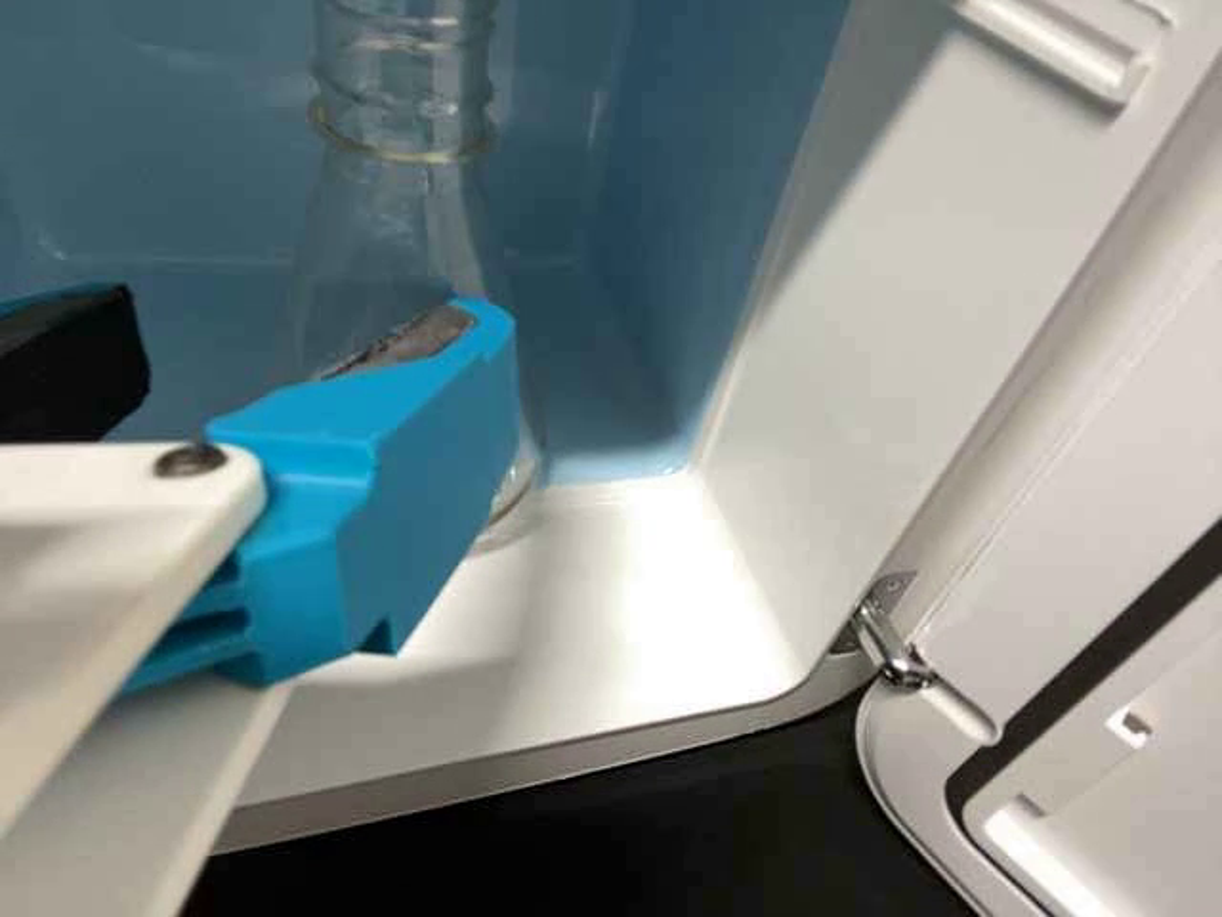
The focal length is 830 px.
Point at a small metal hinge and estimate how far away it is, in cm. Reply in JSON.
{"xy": [898, 660], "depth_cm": 19.6}
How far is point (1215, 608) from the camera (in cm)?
14.4
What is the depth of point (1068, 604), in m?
0.16
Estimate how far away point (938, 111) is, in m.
0.16
